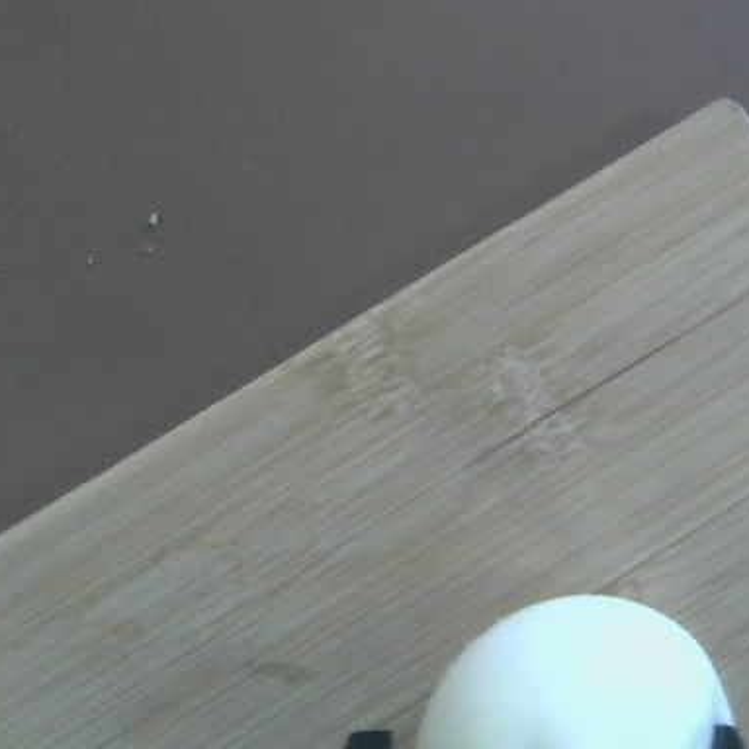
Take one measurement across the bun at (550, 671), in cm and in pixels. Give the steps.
Actual size ≈ 4.5 cm
Edge pixels: (446, 671), (716, 671)
Size in pixels = 716 - 446 = 270 px
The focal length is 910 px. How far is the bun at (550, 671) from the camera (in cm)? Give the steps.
Depth = focal length * actual size / size in pixels = 910 * 4.5 / 270 = 15.2 cm
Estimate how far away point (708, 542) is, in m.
0.163
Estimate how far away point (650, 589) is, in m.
0.162
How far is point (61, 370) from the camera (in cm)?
18.5
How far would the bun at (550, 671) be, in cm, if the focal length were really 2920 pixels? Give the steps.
Depth = focal length * actual size / size in pixels = 2920 * 4.5 / 270 = 48.7 cm
